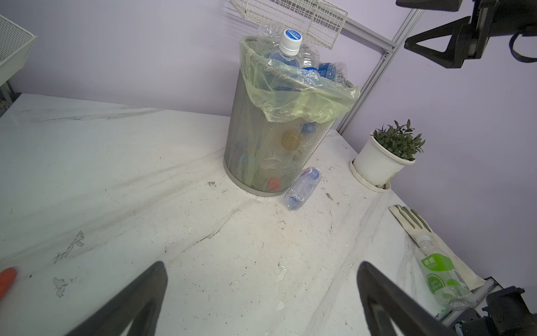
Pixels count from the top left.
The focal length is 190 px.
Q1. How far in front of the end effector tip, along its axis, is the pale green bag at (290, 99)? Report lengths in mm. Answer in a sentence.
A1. The axial distance from the jaws to the pale green bag at (290, 99) is 250 mm.

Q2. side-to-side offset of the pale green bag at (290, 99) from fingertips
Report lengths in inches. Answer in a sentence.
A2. The horizontal offset in the image from the tool tip to the pale green bag at (290, 99) is 1.8 in to the right.

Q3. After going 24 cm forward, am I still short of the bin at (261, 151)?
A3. yes

